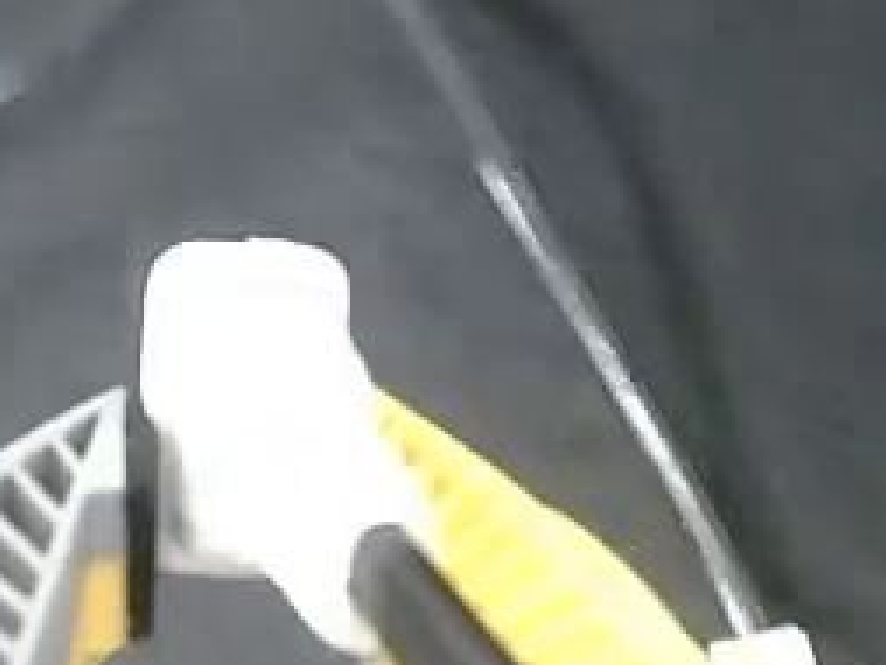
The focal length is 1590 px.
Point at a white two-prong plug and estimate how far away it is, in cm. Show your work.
Position in the image: (243, 330)
Opposite edges: (166, 464), (384, 433)
Apparent span = √((384 − 166)² + (464 − 433)²) = 220 px
True span ≈ 1.8 cm
Depth = focal length × true span / apparent span = 1590 × 1.8 / 220 = 13.0 cm
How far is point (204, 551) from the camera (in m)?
0.130
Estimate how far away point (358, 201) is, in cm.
24.5
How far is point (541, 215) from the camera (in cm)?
23.4
